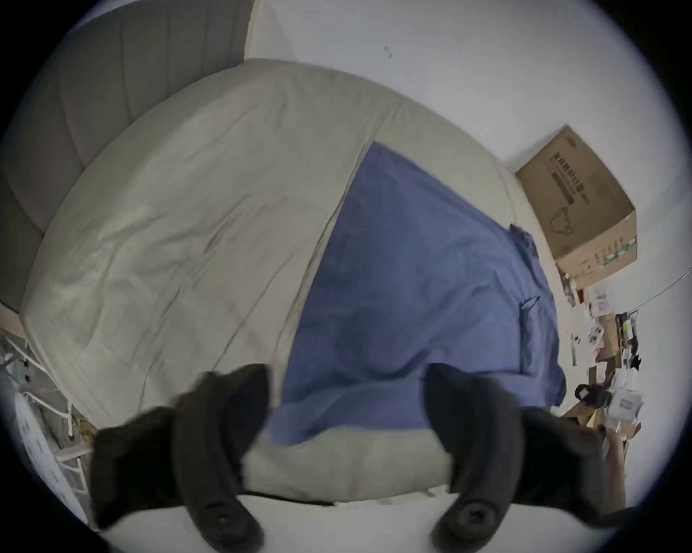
Question: Distance of the spot at pixel (318,423) from the lens, in cm?
Answer: 16.5

Question: Given the spot at pixel (305,231) and the spot at pixel (352,180), return the one closer to the camera.
Answer: spot at pixel (305,231)

Question: What is the distance between the camera and the spot at pixel (373,396), in cm?
Answer: 19.2

Question: Give the depth of the spot at pixel (452,207) relative to the camera. (Unit: cm)
Answer: 37.2

Question: The spot at pixel (332,210) is less than 10 cm from camera, true? Yes or no?
Answer: no

Question: If you measured straight from the spot at pixel (352,180) to the spot at pixel (245,331) with a ruler, what would you get, in cm?
Answer: 26.1

Question: How far back from the lens is the spot at pixel (245,331), in cm?
Answer: 18.2

